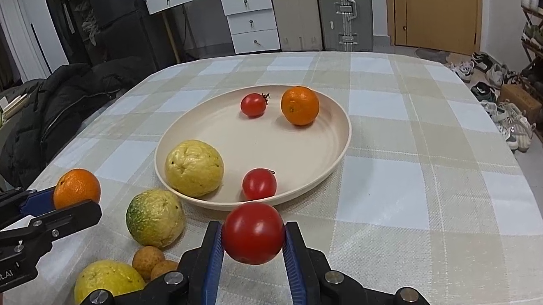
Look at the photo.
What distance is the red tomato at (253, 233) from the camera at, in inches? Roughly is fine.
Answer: approx. 4 in
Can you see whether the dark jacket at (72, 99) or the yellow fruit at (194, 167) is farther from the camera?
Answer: the dark jacket
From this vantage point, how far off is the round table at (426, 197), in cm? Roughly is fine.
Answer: approx. 17 cm
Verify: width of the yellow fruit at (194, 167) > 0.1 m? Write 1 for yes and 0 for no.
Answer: 0
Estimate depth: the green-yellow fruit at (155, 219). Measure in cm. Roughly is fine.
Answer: approx. 16 cm
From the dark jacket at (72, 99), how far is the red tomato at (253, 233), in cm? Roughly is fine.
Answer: approx. 83 cm
